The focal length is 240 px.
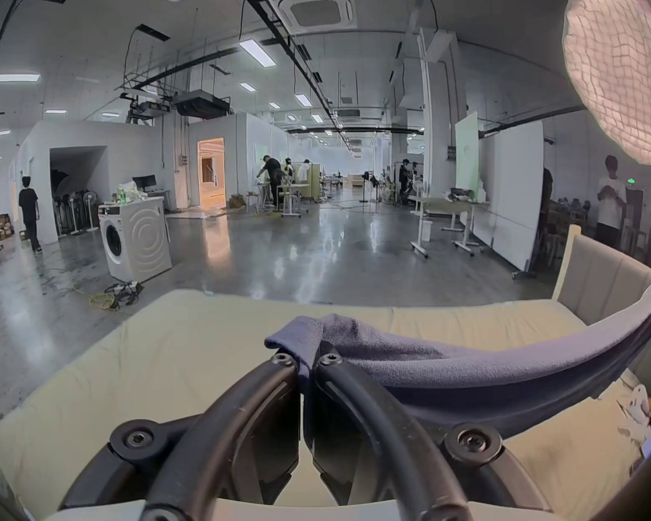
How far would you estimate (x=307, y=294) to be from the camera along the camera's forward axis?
2071 millimetres

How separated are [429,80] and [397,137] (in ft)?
6.96

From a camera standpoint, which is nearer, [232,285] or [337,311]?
[337,311]

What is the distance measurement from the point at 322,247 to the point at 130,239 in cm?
242.2

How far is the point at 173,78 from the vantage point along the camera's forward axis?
14.571 ft

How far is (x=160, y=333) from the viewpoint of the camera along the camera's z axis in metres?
0.70

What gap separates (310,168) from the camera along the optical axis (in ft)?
21.02

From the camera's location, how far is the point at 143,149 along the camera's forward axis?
510.1cm

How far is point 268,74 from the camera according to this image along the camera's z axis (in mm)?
5283

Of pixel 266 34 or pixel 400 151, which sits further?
pixel 400 151

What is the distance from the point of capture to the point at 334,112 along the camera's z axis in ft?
21.77

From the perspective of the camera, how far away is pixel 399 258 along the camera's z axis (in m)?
2.94

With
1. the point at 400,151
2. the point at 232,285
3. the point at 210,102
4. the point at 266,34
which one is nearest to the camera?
the point at 232,285

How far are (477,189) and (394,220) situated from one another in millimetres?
2147

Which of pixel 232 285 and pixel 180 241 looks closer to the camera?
pixel 232 285

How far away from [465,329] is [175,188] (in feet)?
24.83

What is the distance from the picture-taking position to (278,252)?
3181 millimetres

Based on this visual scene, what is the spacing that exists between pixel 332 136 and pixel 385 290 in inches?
234.24

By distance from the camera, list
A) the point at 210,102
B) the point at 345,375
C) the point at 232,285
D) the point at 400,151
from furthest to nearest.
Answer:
the point at 400,151 > the point at 210,102 > the point at 232,285 > the point at 345,375

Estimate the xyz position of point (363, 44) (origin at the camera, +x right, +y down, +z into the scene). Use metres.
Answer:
(1.163, -5.695, 4.455)

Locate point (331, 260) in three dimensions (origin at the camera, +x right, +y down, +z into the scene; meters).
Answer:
(0.076, 0.006, 2.878)

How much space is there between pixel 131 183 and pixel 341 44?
622.4 centimetres

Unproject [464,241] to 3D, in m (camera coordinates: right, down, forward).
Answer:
(2.137, -0.253, 3.244)
